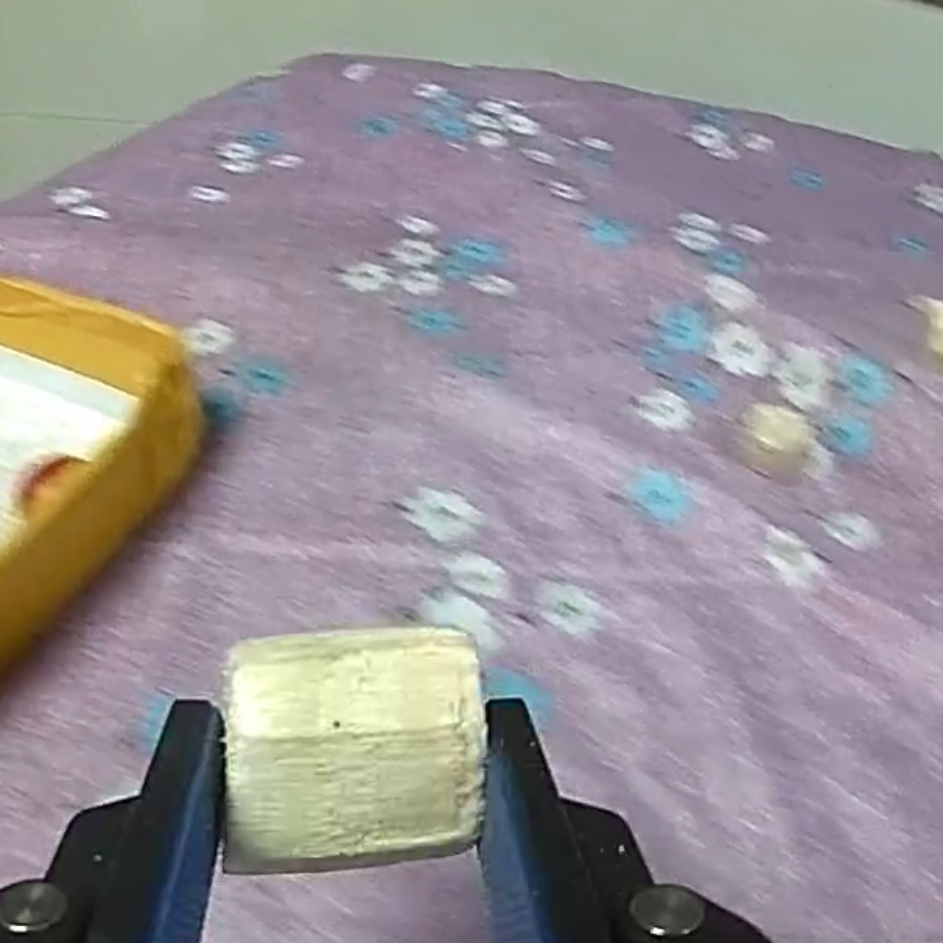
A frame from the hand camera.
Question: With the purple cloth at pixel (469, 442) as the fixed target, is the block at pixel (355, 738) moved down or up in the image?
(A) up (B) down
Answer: A

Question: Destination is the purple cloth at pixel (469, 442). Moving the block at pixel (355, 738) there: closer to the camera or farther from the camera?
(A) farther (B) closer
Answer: A

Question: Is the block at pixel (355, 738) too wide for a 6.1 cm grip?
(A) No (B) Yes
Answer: A

